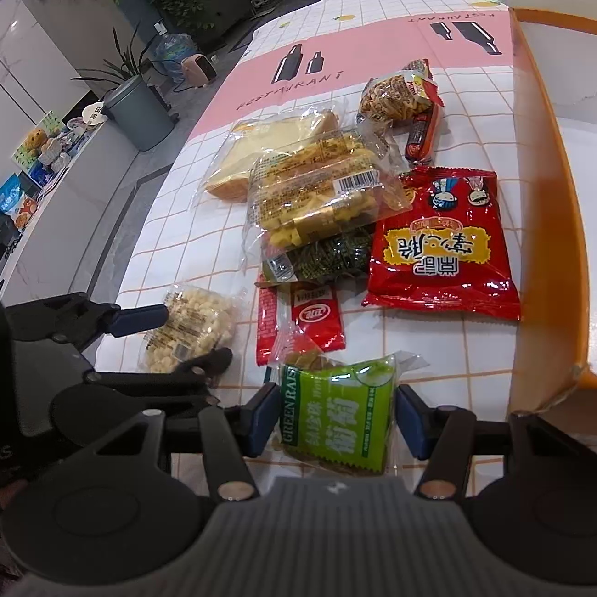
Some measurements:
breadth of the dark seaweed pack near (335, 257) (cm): 3
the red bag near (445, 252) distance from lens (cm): 19
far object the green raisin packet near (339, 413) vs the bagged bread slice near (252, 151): bagged bread slice
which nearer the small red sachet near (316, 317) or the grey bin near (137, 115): small red sachet
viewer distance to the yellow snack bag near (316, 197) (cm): 21
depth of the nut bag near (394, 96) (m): 0.25
